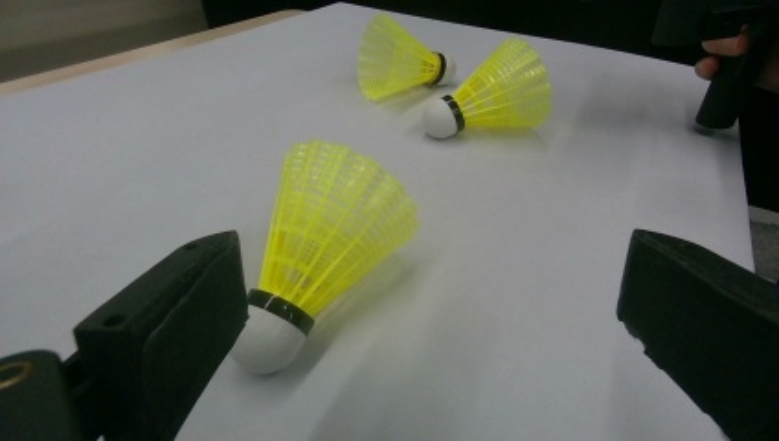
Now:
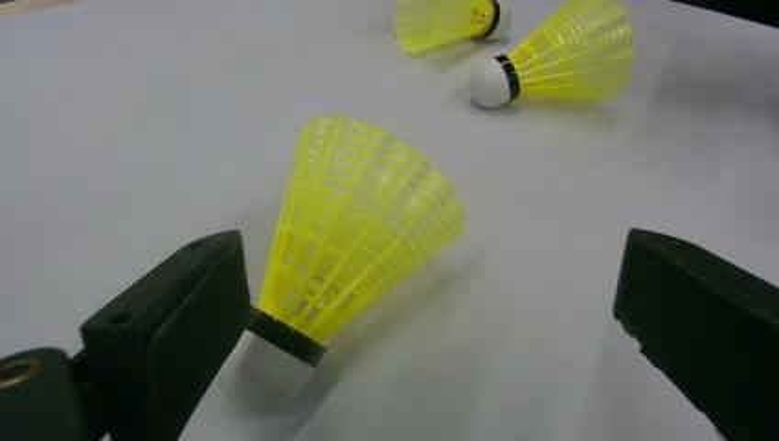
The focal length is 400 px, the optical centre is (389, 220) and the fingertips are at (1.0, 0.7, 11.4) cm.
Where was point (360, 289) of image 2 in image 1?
[338, 271]
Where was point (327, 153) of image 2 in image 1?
[306, 168]
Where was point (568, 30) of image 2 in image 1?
[497, 72]
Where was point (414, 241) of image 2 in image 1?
[377, 230]
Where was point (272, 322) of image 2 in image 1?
[271, 297]
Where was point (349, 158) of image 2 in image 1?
[323, 170]
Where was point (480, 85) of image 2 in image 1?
[431, 120]
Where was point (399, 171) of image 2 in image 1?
[362, 177]
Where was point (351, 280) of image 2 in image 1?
[330, 263]
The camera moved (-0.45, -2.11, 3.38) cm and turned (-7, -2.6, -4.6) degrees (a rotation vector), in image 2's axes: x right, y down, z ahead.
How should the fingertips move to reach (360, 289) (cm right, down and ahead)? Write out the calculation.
Same point in image 1: (338, 271)
Lens distortion: small
Without the rotation = (338, 271) rotated by (7, 2.6, 4.6) degrees = (355, 218)
Disparity in y = 218 - 289 = -71 px
Pixels from centre = 218 - 220 = -2 px
Depth = (focal length * move down - pixels from centre * move ahead) / disparity = (400 * (-2.11) - (-2) * 3.38) / (-71) = (-844 - (-6.76)) / (-71) = -837.24 / (-71) = 11.8 cm
Right of the camera = (x - centre x) * depth / focal length = (360 - 389) * 11.8 / 400 = -0.9 cm
Down from the camera = (y - centre y) * depth / focal length = (289 - 220) * 11.8 / 400 = 2.0 cm
From the fingertips = (right, down, depth) - fingertips = (-0.9, 2.0, 11.8) - (1.0, 0.7, 11.4) = (-1.9, 1.3, 0.4) cm
Between the fingers? maybe
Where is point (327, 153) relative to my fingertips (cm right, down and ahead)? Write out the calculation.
Same point in image 1: (306, 168)
Lens distortion: small
Without the rotation = (306, 168) rotated by (7, 2.6, 4.6) degrees = (329, 112)
Disparity in y = 112 - 153 = -41 px
Pixels from centre = 112 - 220 = -108 px
Depth = (focal length * move down - pixels from centre * move ahead) / disparity = (400 * (-2.11) - (-108) * 3.38) / (-41) = (-844 - (-365.04)) / (-41) = -478.96 / (-41) = 11.7 cm
Right of the camera = (x - centre x) * depth / focal length = (327 - 389) * 11.7 / 400 = -1.8 cm
Down from the camera = (y - centre y) * depth / focal length = (153 - 220) * 11.7 / 400 = -2.0 cm
From the fingertips = (right, down, depth) - fingertips = (-1.8, -2.0, 11.7) - (1.0, 0.7, 11.4) = (-2.8, -2.7, 0.3) cm
Between the fingers? no
